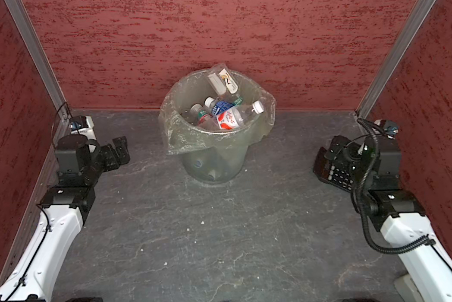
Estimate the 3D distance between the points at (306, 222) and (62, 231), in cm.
70.5
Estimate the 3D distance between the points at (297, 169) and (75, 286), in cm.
76.2
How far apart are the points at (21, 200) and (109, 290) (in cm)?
42.6
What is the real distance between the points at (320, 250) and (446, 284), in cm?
46.7
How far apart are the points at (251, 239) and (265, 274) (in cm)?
10.2
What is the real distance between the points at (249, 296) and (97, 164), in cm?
51.9
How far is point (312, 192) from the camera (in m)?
1.012
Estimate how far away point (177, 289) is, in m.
0.827
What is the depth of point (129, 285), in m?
0.833
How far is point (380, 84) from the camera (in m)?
1.152
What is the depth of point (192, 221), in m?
0.949
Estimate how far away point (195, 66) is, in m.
1.106
